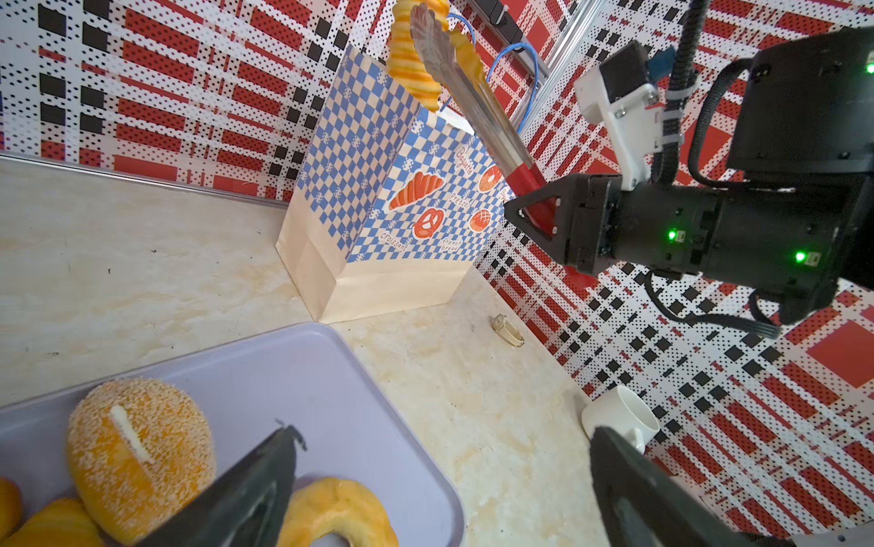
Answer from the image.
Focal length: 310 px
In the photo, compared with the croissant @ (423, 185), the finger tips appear lower.
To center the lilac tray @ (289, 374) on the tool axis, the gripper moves 15.7 centimeters left and 14.6 centimeters down.
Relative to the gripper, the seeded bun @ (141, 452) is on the left.
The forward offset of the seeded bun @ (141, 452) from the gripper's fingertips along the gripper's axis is 5.7 centimeters.
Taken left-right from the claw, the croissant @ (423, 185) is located 1.8 centimeters left.
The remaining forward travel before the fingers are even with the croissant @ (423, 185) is 28.8 centimeters.
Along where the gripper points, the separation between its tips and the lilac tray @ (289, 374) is 18.1 centimeters.
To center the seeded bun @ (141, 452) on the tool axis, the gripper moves 17.6 centimeters left and 8.3 centimeters down.
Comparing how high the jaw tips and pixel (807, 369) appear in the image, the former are lower.
